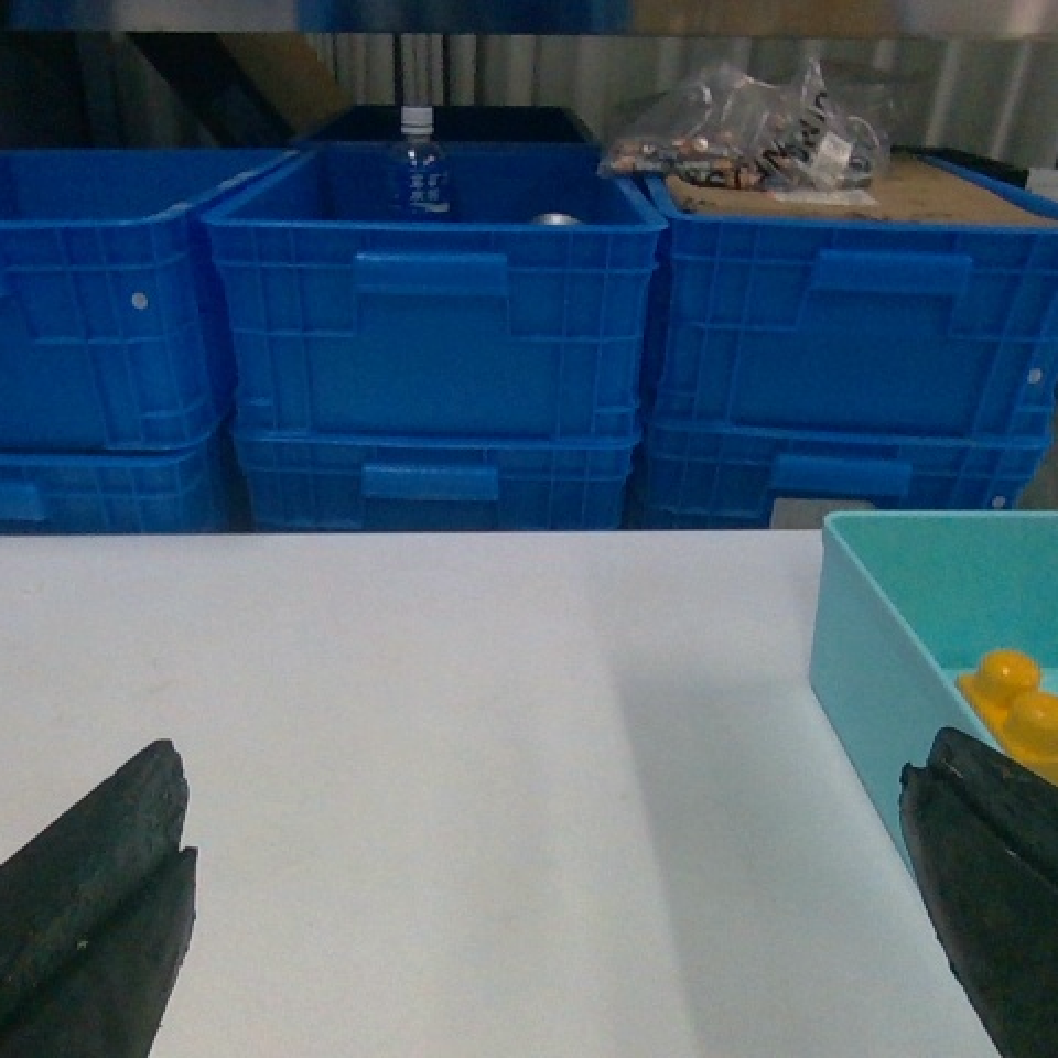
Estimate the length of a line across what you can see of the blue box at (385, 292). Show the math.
True size ≈ 28.9 cm
Edges: (227, 291), (643, 295)
Apparent size = √((643 − 227)² + (295 − 291)²) = 416 px
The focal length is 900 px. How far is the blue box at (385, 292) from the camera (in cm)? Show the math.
Distance from the camera = focal length × true size / apparent size = 900 × 28.9 / 416 = 62.5 cm
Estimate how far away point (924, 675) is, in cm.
36.0
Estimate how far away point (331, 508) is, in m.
0.70
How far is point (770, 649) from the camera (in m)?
0.53
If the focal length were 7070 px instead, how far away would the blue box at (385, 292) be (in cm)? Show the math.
Distance from the camera = focal length × true size / apparent size = 7070 × 28.9 / 416 = 491.2 cm
